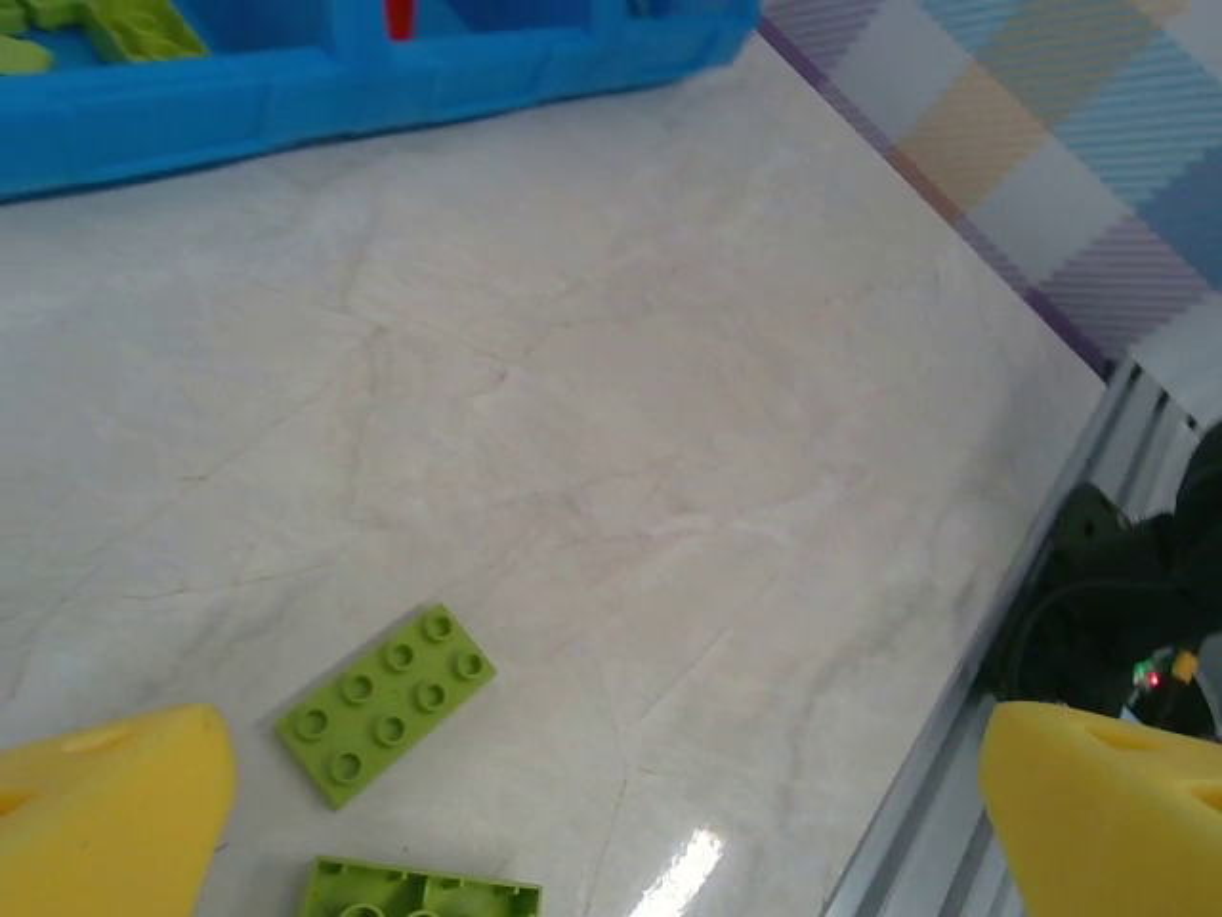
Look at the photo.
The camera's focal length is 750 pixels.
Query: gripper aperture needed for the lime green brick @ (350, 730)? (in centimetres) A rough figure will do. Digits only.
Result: 3
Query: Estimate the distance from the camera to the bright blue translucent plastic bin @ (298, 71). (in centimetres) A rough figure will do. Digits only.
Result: 29
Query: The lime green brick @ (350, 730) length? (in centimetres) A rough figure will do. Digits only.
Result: 6
